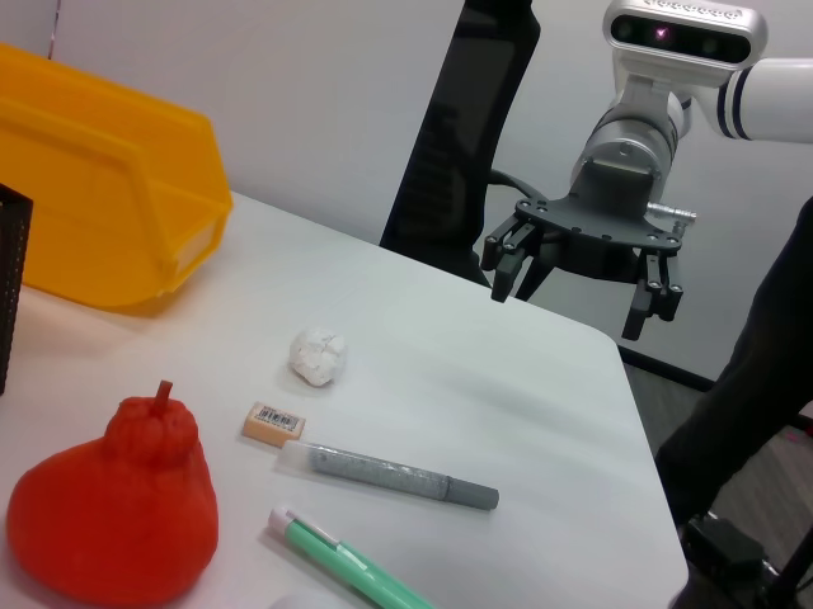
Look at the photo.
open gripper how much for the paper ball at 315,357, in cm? 3.9
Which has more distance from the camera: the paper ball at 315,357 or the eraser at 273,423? paper ball
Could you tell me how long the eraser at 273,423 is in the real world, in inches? 1.3
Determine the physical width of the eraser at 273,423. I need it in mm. 22
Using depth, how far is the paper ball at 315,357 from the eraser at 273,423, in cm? 7.9
